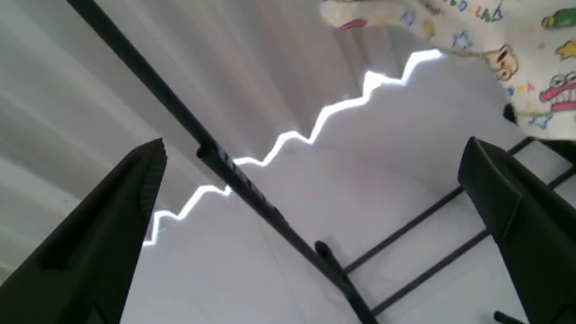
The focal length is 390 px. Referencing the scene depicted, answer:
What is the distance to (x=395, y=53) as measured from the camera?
1.316 m

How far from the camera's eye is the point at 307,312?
1085mm

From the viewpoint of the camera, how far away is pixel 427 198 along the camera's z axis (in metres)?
1.150

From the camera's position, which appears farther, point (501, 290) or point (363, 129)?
point (363, 129)

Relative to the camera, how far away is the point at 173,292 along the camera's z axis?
127.2 centimetres

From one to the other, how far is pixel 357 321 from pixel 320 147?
1.908 feet

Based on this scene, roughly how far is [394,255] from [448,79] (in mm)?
638

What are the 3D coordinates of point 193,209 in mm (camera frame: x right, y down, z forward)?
(-341, 172, 1403)

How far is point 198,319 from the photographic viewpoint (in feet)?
3.930

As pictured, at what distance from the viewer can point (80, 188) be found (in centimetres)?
114.5

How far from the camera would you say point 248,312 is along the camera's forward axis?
1.153 metres

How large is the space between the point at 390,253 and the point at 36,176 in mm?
997

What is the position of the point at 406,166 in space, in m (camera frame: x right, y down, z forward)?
(0.369, 0.014, 1.225)

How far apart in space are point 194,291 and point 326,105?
762mm

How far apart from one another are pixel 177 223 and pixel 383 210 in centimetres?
72.4

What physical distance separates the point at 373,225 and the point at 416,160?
251 millimetres

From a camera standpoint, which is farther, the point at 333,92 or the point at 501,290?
the point at 333,92

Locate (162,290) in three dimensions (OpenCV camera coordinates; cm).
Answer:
(-41.9, 43.0, 129.1)

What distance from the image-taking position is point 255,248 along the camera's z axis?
49.15 inches

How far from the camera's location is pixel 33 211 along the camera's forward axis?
1.103m
